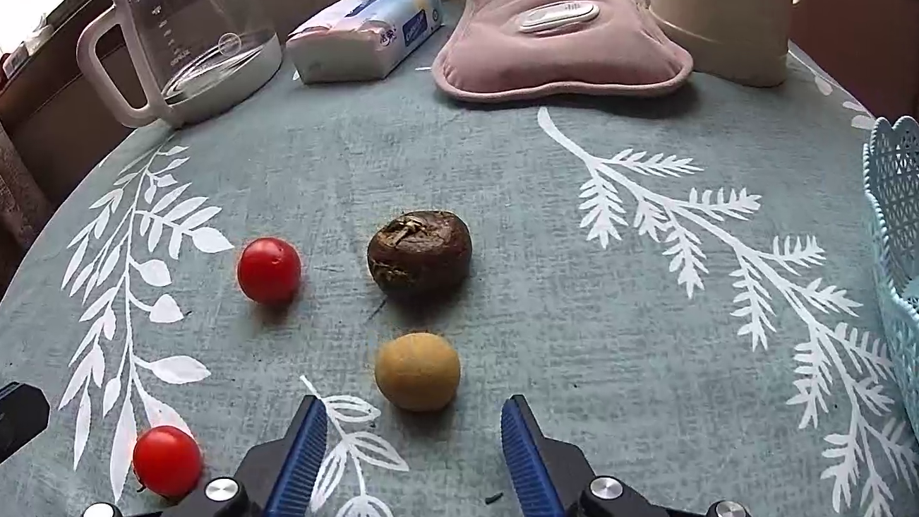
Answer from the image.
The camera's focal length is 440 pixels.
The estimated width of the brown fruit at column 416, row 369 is 2.7 cm.
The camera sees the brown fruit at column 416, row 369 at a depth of 13.0 cm.
